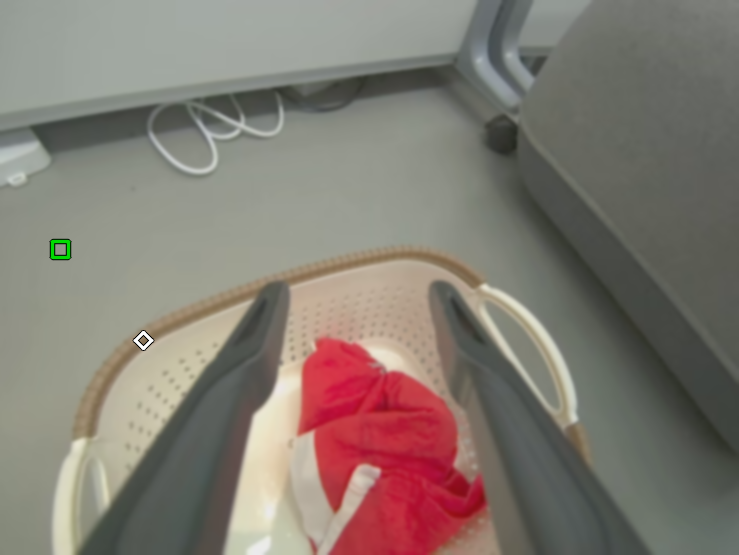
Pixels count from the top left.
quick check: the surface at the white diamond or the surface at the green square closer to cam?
surface at the white diamond
